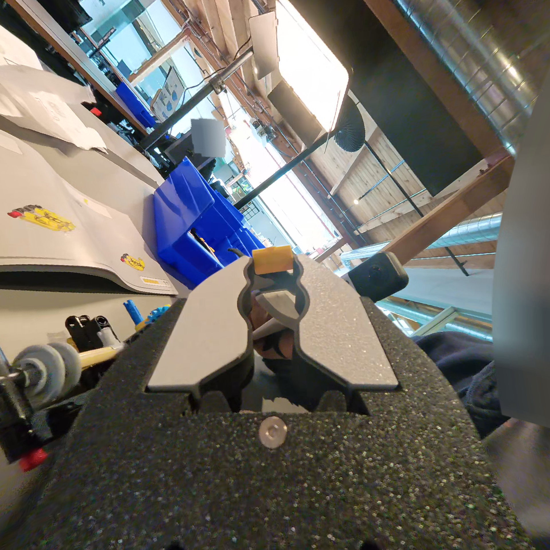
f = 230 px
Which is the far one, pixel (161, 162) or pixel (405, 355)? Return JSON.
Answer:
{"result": "pixel (161, 162)"}
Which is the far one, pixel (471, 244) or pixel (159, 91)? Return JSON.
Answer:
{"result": "pixel (471, 244)"}
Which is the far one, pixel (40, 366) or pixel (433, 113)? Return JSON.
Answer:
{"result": "pixel (433, 113)"}
